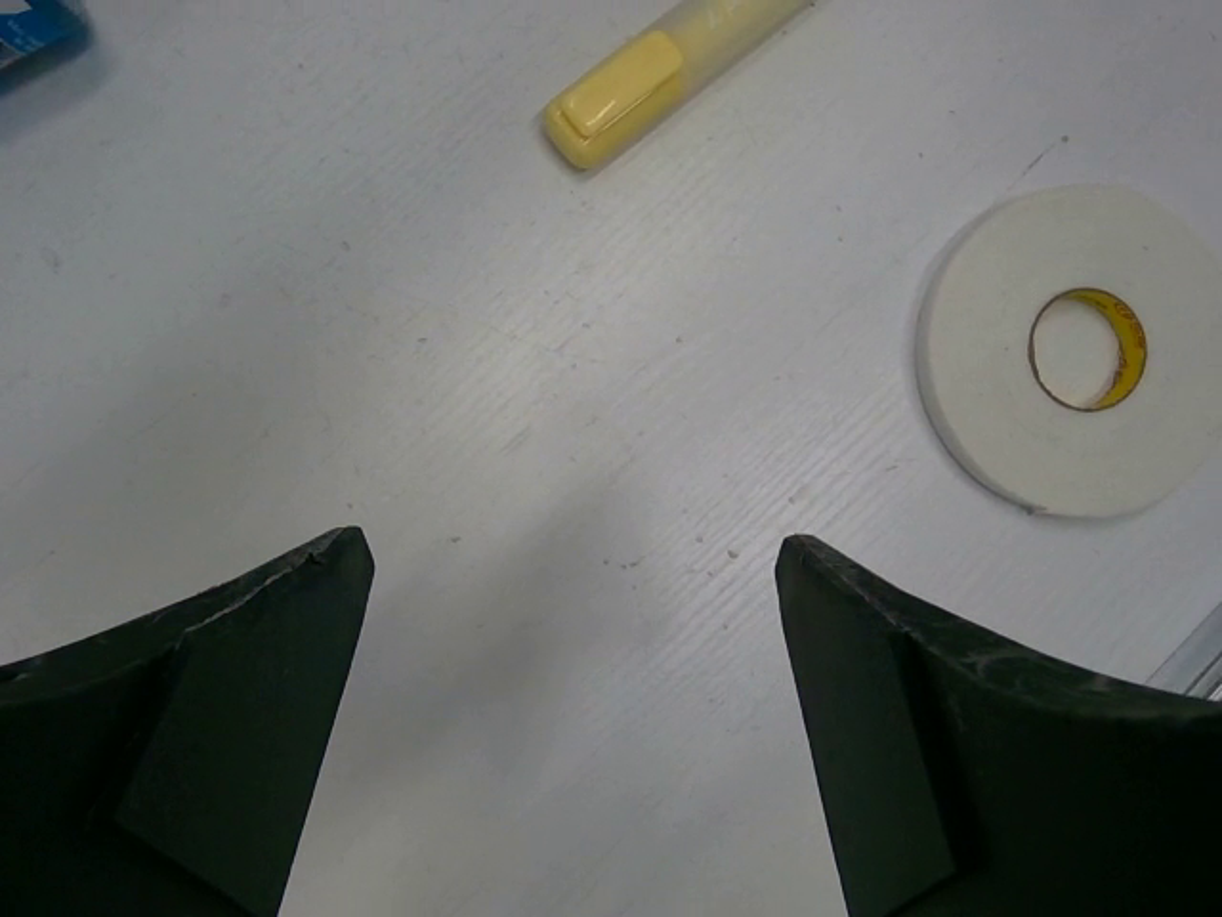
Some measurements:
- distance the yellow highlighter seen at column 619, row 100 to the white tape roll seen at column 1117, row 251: 174 mm
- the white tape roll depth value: 248 mm
